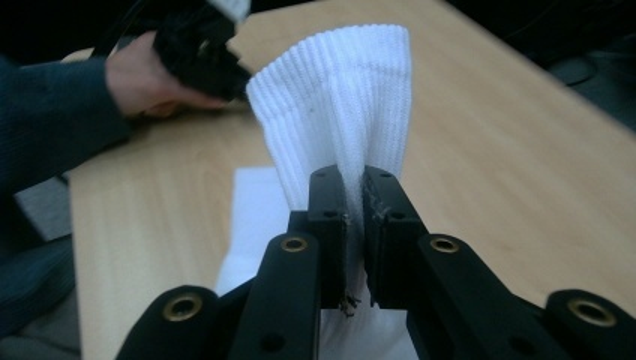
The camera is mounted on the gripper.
- nearer of the spot at pixel 603,173 and the lifted white sock located at 338,98: the lifted white sock located at 338,98
- nearer of the spot at pixel 423,314 and the flat sock located at 249,225: the spot at pixel 423,314
- nearer of the spot at pixel 507,107 and the spot at pixel 273,39: the spot at pixel 507,107
- nearer of the spot at pixel 141,158 and the spot at pixel 339,96: the spot at pixel 339,96
- the spot at pixel 389,36 depth value: 12.1 centimeters
- true distance the flat sock located at 249,225 to the lifted white sock located at 338,98: 22.2 centimeters
